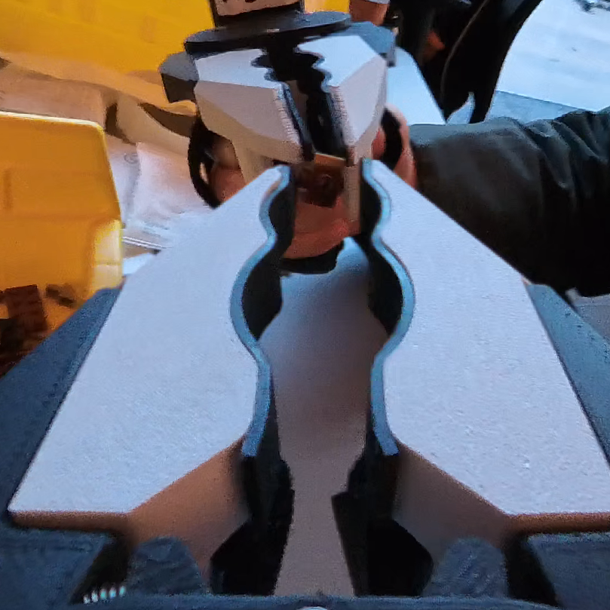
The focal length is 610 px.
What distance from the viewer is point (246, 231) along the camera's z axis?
0.11 m

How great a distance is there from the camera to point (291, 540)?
0.29 meters

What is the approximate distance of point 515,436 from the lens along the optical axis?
73 millimetres

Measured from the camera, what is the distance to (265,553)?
0.28 metres

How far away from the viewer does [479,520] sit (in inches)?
2.65

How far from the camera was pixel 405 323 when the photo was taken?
0.292ft
